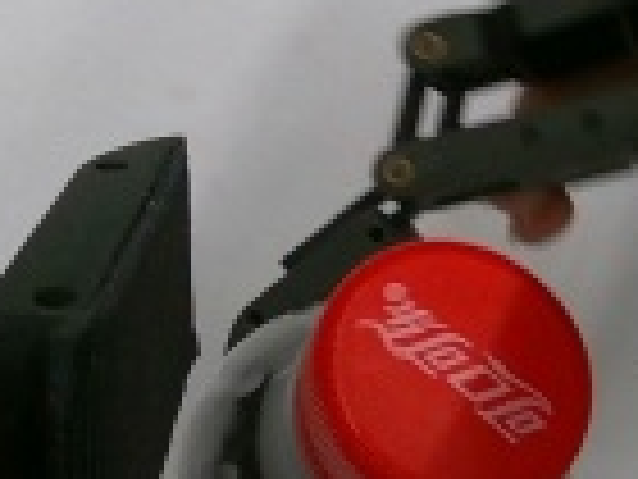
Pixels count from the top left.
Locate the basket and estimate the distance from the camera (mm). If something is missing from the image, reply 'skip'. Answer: skip
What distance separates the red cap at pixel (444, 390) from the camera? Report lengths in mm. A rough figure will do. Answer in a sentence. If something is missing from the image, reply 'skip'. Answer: From the viewpoint of this photo, the red cap at pixel (444, 390) is 99 mm away.
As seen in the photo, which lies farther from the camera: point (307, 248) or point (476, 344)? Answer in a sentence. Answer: Of the pair point (307, 248) and point (476, 344), the one farther out is point (307, 248).
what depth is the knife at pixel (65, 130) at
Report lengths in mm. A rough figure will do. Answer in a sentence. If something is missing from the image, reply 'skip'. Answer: skip
